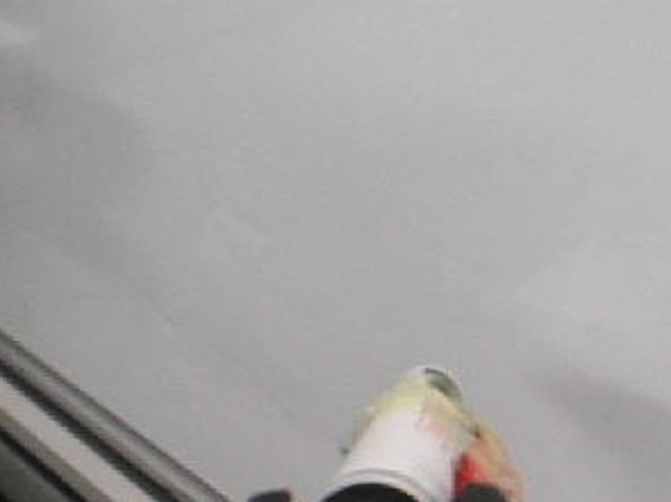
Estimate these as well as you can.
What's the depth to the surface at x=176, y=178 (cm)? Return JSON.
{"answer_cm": 40.4}
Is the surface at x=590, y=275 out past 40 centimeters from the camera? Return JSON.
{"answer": false}
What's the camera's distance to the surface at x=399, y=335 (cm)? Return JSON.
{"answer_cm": 34.1}
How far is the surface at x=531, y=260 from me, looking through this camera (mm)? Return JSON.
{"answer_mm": 288}
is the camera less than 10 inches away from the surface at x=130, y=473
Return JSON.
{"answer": false}
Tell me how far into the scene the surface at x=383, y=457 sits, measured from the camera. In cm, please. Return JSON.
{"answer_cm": 12.0}
